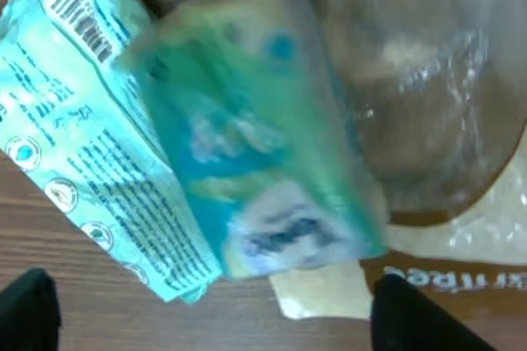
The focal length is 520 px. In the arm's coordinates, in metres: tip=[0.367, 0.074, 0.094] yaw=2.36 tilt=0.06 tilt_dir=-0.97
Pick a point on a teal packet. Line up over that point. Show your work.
Teal packet: pixel (229, 68)
Where the gripper would land: (237, 182)
Error right in the image ≈ -0.002 m
Error up in the image ≈ 0.029 m
Image right, in the arm's axes = (cos(yaw), sin(yaw)) = (cos(2.36), sin(2.36)) = (-0.710, 0.704)
Image up, in the arm's axes = (-sin(yaw), cos(yaw)) = (-0.704, -0.710)
Move = error right × image right + error up × image up = -0.002 × (-0.710, 0.704) + 0.029 × (-0.704, -0.710) = (-0.019, -0.022) m
Goal = tip + move = (0.367, 0.074) + (-0.019, -0.022) = (0.348, 0.052) m
Length of the move = √((-0.019)² + (-0.022)²) = 0.029 m
Lined up before moving (within 0.02 m)? 0.029 ≥ 0.02, so no
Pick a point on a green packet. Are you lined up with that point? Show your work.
Green packet: pixel (45, 93)
Where the gripper would land: (237, 182)
Error right in the image ≈ -0.064 m
Error up in the image ≈ 0.005 m
Image right, in the arm's axes = (cos(yaw), sin(yaw)) = (cos(2.36), sin(2.36)) = (-0.710, 0.704)
Image up, in the arm's axes = (-sin(yaw), cos(yaw)) = (-0.704, -0.710)
Move = error right × image right + error up × image up = -0.064 × (-0.710, 0.704) + 0.005 × (-0.704, -0.710) = (0.042, -0.049) m
Goal = tip + move = (0.367, 0.074) + (0.042, -0.049) = (0.409, 0.025) m
Length of the move = √(0.042² + (-0.049)²) = 0.065 m
Lined up (within 0.02 m)? 0.065 ≥ 0.02, so no
